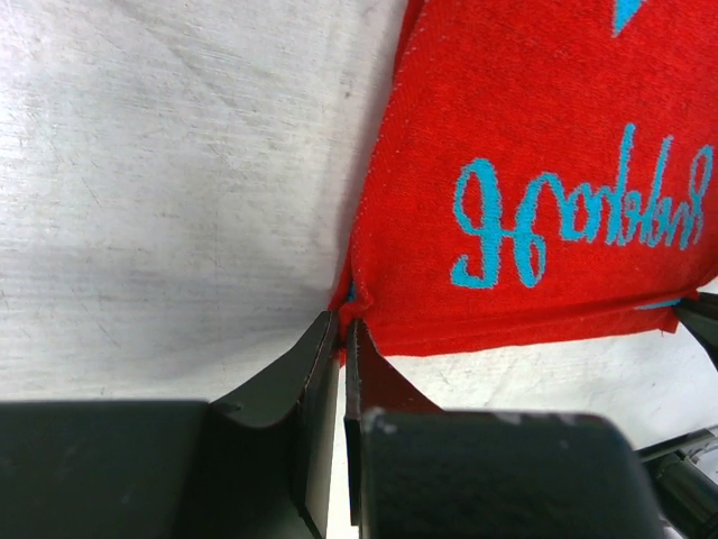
| the red towel at (539, 168) camera distance (cm) | 16.5 |
| point (481, 356) camera distance (cm) | 21.5 |
| point (657, 139) camera distance (cm) | 18.6 |
| point (100, 102) camera distance (cm) | 9.6 |
